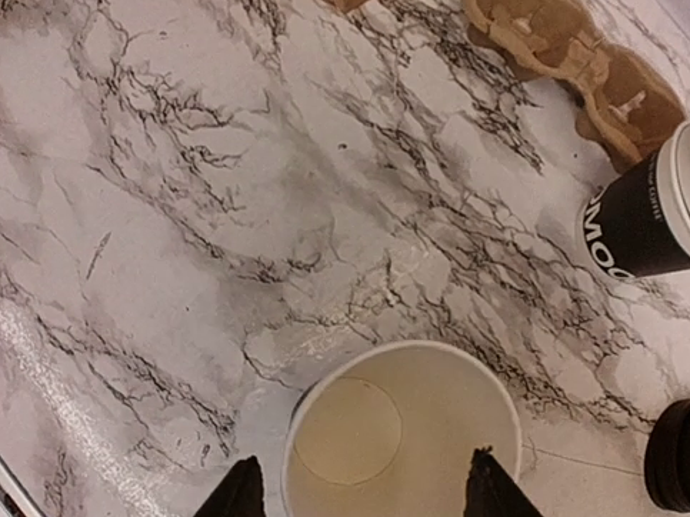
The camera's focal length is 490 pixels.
- depth of point (227, 123): 28.7 cm
- distance between the single lidless paper cup at (400, 474) and point (347, 267): 11.9 cm
- point (627, 274) or the single lidless paper cup at (400, 474) farther away: point (627, 274)
